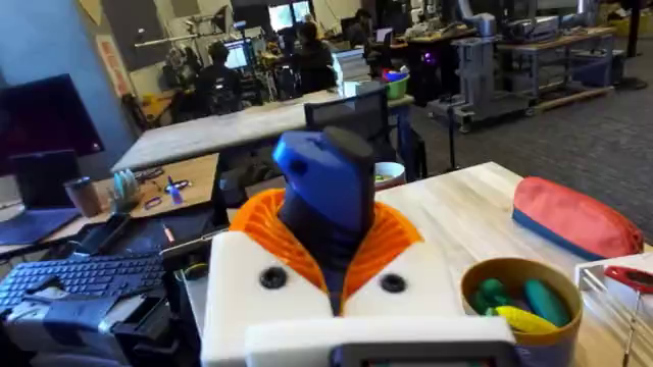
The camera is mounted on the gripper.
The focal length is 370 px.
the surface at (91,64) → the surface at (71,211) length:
158.8 centimetres.
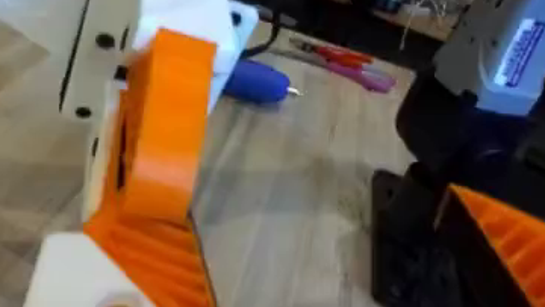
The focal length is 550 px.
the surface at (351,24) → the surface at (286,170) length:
125.9 centimetres.
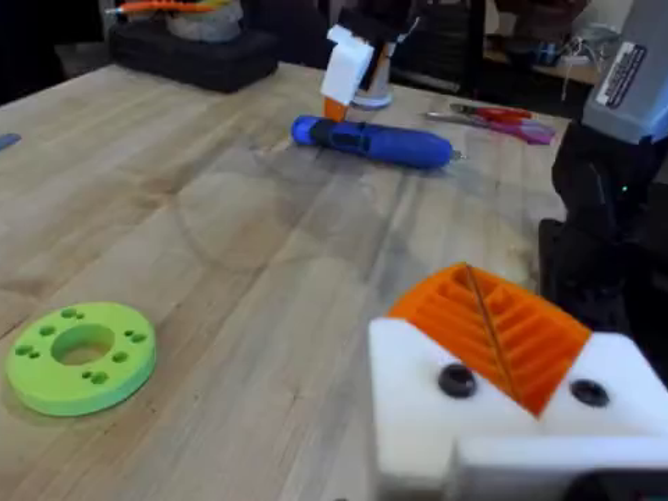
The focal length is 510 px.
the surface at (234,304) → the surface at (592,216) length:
30.1 centimetres.
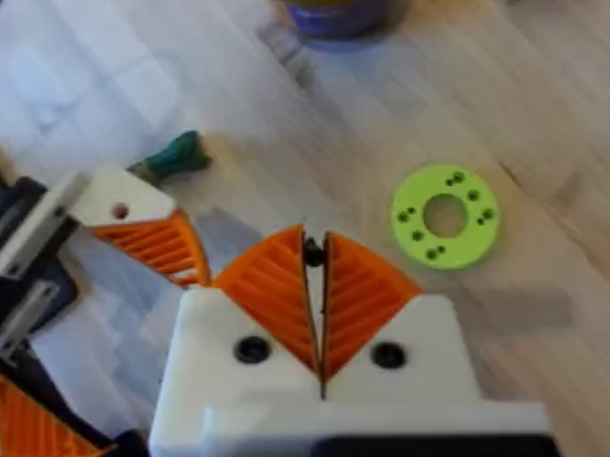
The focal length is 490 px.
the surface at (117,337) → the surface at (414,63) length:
37.4 centimetres.
